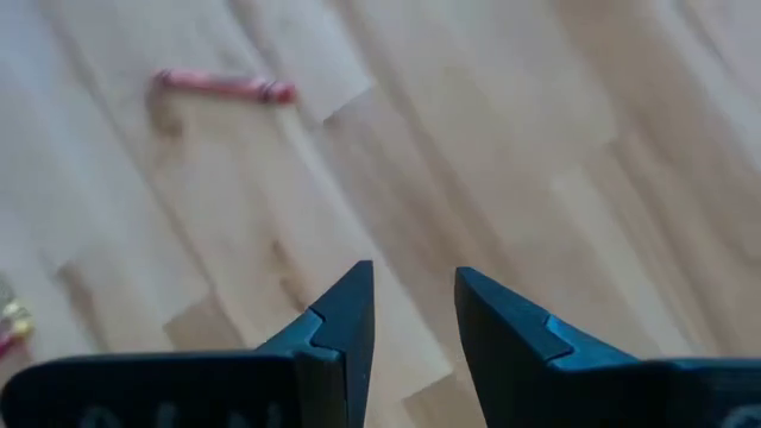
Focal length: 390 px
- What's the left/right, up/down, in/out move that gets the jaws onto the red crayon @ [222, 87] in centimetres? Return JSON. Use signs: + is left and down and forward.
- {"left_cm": 10.0, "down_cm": -4.7, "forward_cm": 12.4}
